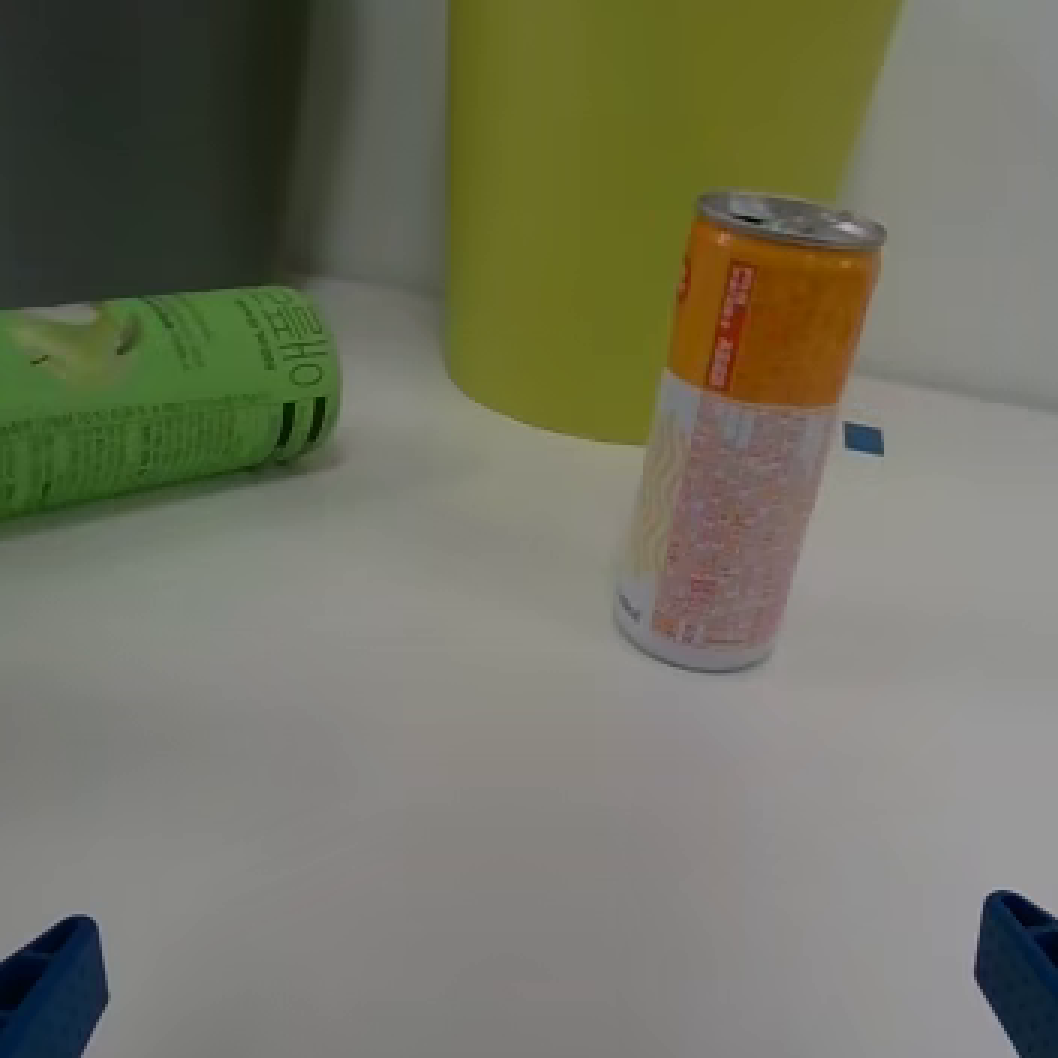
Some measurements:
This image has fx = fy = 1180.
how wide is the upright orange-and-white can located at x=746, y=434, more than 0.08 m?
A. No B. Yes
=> A.
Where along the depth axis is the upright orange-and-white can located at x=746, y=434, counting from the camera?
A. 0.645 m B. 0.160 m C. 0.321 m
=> C.
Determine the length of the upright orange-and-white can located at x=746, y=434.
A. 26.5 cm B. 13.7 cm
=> B.
